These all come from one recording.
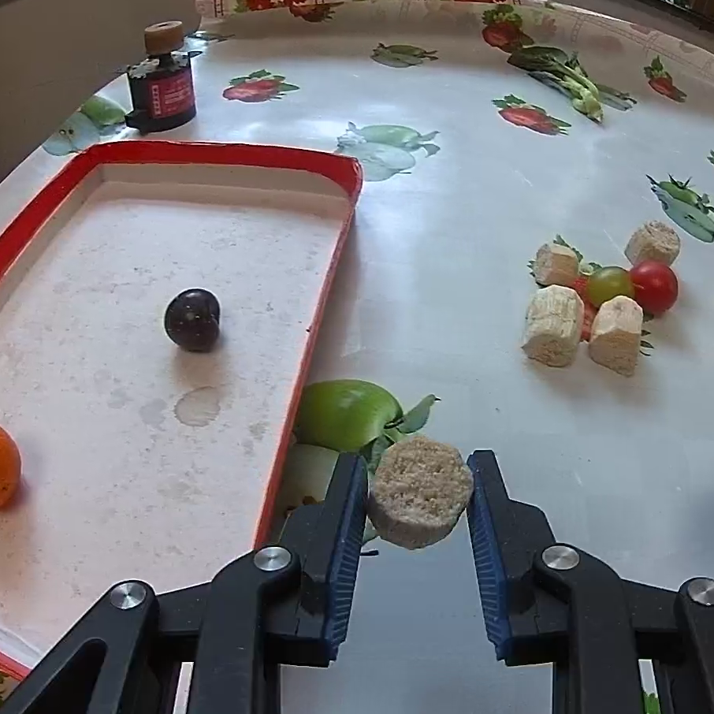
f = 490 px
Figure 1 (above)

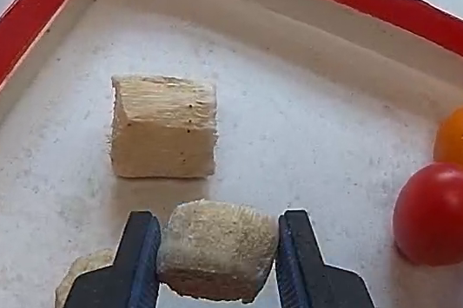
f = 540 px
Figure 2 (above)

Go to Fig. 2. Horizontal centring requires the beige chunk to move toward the right.
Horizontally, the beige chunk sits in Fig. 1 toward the right.
